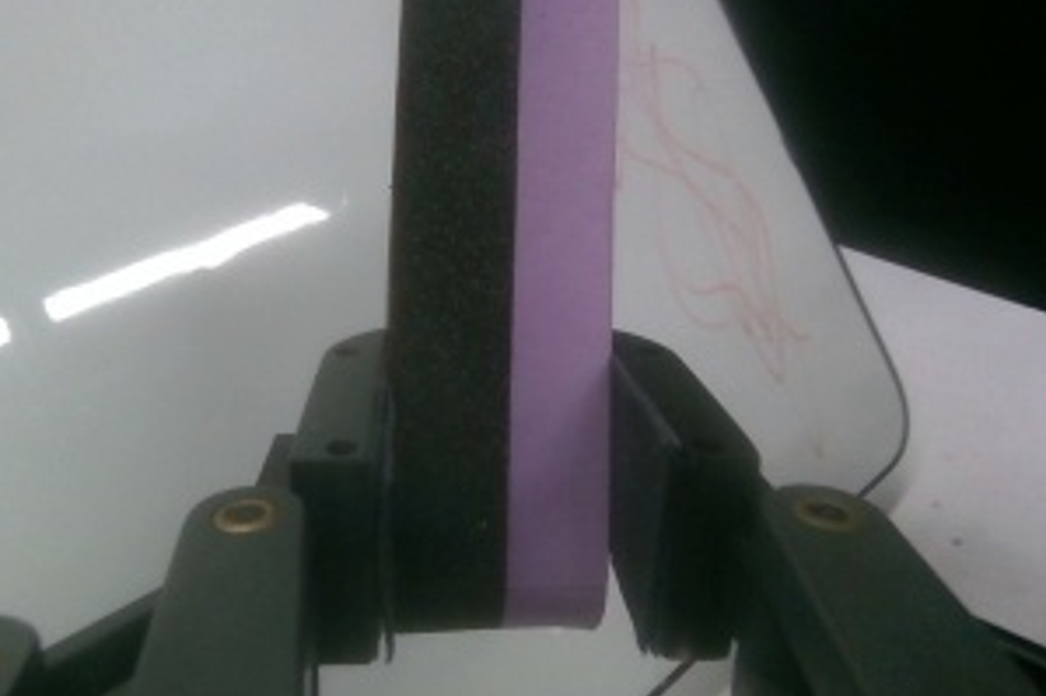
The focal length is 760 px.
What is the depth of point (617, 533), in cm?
8.7
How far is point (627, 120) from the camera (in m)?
0.289
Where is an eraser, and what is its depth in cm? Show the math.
Pixel: (502, 278)
Edges: (391, 277), (611, 282)
Size in pixels = sqrt((611 - 391)^2 + (282 - 277)^2) = 220 px
Actual size: about 2.6 cm
Distance from the camera = focal length * actual size / size in pixels = 760 * 2.6 / 220 = 9.0 cm
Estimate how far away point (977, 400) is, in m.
0.397
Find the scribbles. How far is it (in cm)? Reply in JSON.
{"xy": [711, 225], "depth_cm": 29.8}
